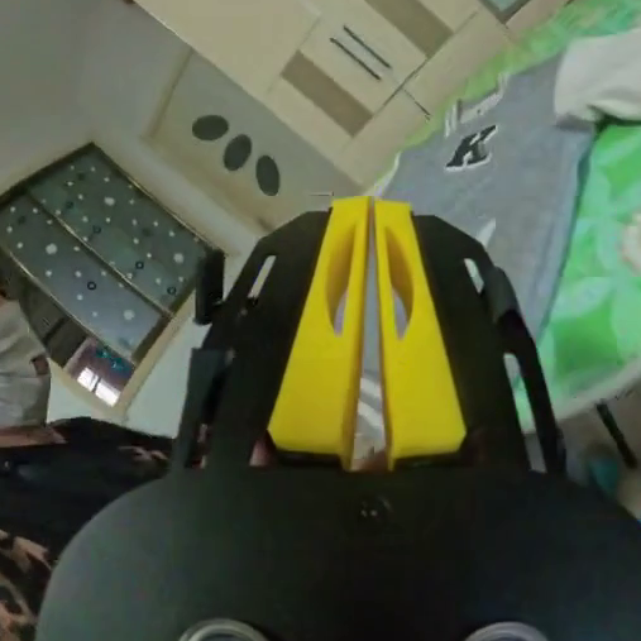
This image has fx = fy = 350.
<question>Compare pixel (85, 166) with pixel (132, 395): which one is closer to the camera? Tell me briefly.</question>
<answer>It's pixel (132, 395).</answer>
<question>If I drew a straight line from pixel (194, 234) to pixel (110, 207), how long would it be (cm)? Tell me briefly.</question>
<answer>Somewhere around 65 centimetres.</answer>
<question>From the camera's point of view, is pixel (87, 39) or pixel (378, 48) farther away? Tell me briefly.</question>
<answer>Pixel (87, 39) is the farther one.</answer>
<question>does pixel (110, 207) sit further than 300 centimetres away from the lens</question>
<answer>No.</answer>
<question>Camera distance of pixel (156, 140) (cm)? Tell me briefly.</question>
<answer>About 234 centimetres from the camera.</answer>
